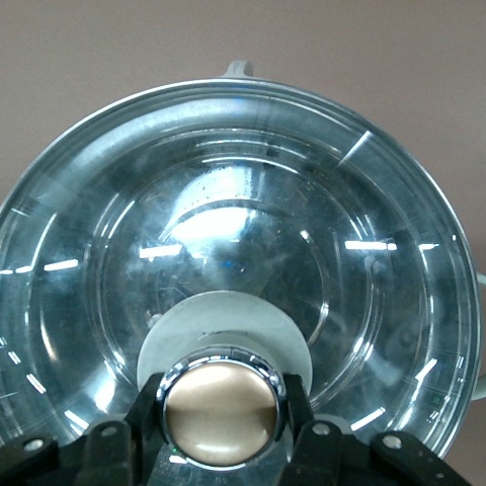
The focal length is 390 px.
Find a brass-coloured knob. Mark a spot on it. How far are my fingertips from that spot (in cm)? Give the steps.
Where the fingertips would meet: pixel (224, 395), depth ≈ 16.4 cm
Brass-coloured knob: pixel (221, 406), depth ≈ 13.0 cm
Forward = object depth - fingertip depth = 13.0 - 16.4 = -3.4 cm
Right of the fingertips ≈ 0.1 cm
Down from the fingertips ≈ -0.9 cm
Straight-line distance = sqrt(forward^2 + right^2 + down^2) = sqrt((-3.4)^2 + 0.1^2 + (-0.9)^2) = 3.5 cm
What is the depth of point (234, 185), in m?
0.212
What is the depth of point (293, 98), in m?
0.176
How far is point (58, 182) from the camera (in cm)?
18.2
